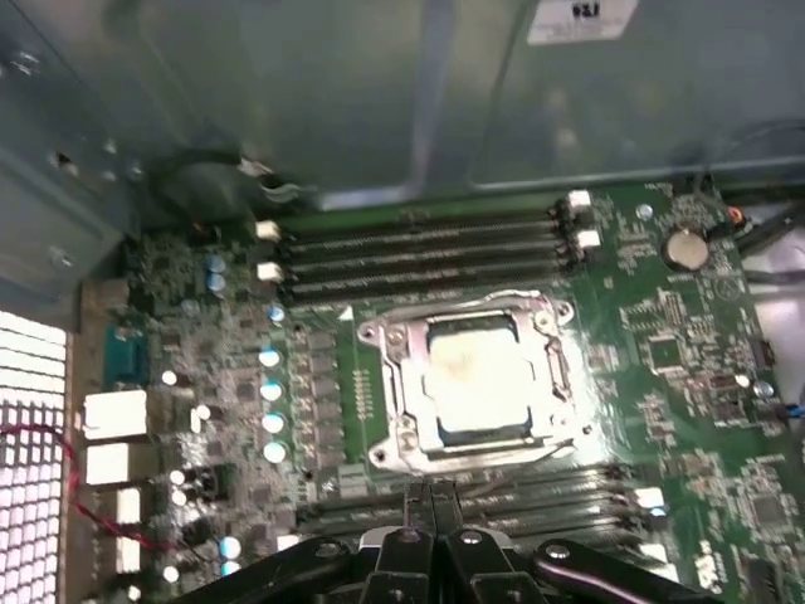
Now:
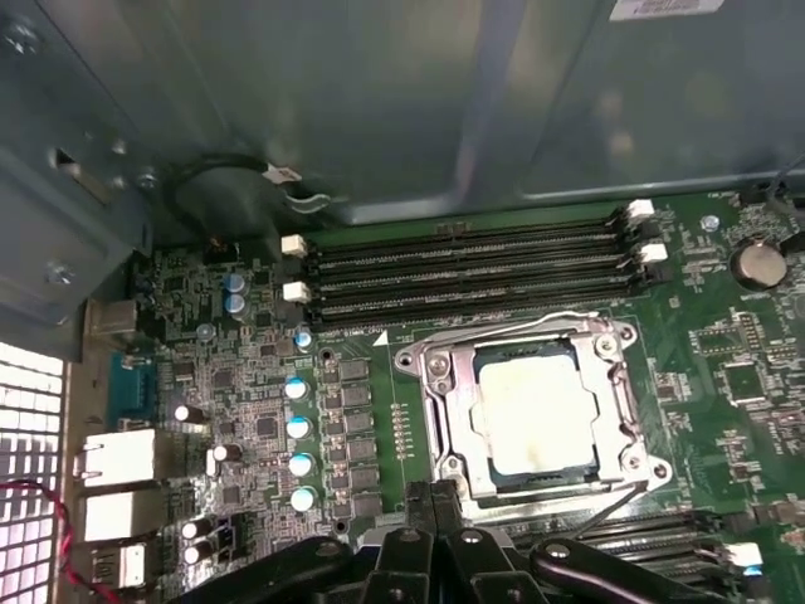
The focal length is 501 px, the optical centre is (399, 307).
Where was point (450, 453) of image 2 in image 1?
[404, 414]
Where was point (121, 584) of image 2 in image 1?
[119, 521]
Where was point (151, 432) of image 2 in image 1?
[143, 393]
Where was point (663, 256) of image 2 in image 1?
[596, 241]
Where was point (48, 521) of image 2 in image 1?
[57, 466]
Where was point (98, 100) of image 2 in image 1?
[91, 108]
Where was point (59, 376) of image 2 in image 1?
[63, 345]
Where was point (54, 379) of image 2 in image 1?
[58, 347]
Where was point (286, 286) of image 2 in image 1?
[260, 267]
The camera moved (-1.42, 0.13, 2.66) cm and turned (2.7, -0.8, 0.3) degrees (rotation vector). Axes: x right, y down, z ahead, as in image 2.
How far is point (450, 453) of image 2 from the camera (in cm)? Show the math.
In image 1: (404, 414)
Lens distortion: small
With the camera's turn undone = (404, 414) rotated by (-2.7, 0.8, -0.3) degrees = (412, 439)
Shift in x = 412 - 450 = -38 px
Pixels from centre = 412 - 399 = 13 px
Depth = (focal length * move right - pixels from centre * move ahead) / shift = (501 * (-1.42) - 13 * 2.66) / (-38) = (-711.42 - 34.58) / (-38) = -746 / (-38) = 19.6 cm
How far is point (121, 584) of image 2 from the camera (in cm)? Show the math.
In image 1: (119, 521)
Lens distortion: small
With the camera's turn undone = (119, 521) rotated by (-2.7, 0.8, -0.3) degrees = (123, 549)
Shift in y = 549 - 584 = -35 px
Pixels from centre = 549 - 307 = 242 px
Depth = (focal length * move down - pixels from centre * move ahead) / shift = (501 * 0.13 - 242 * 2.66) / (-35) = (65.13 - 643.72) / (-35) = -578.59 / (-35) = 16.5 cm
